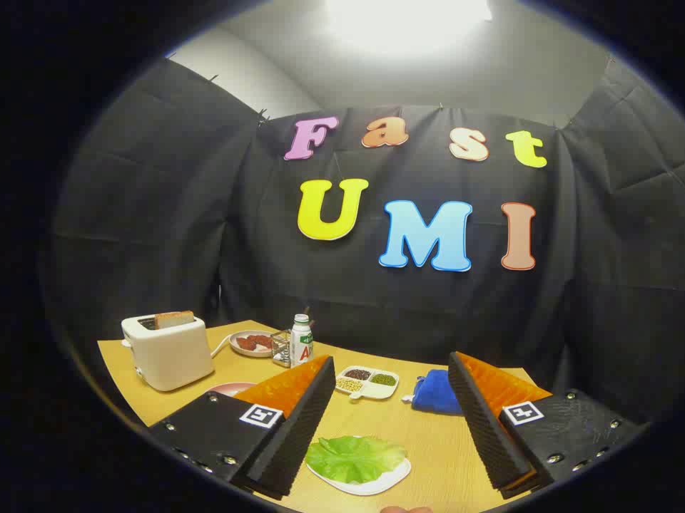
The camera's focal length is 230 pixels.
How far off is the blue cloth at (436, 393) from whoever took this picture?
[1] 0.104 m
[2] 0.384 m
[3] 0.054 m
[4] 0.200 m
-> 2
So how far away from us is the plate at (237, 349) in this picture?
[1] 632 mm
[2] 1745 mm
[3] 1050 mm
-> 1
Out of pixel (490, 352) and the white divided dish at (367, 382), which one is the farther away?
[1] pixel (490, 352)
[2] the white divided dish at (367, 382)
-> 1
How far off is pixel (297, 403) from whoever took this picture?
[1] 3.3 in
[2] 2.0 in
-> 1
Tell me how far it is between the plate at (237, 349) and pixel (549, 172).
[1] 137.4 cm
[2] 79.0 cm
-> 1
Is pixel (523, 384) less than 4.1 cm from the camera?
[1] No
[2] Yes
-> 1
